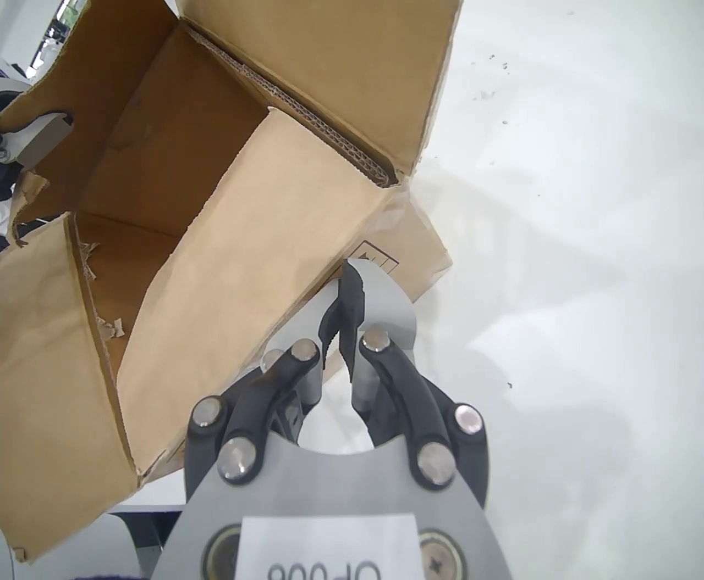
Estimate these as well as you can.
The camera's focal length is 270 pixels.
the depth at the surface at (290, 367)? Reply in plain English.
I'd estimate 7.9 centimetres.
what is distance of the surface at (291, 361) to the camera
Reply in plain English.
That's 8.1 centimetres.
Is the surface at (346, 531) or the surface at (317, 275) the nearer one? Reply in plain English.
The surface at (346, 531) sits closer.
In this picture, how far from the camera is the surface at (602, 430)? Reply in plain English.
Estimated at 15.3 centimetres.
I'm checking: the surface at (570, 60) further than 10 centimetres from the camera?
Yes
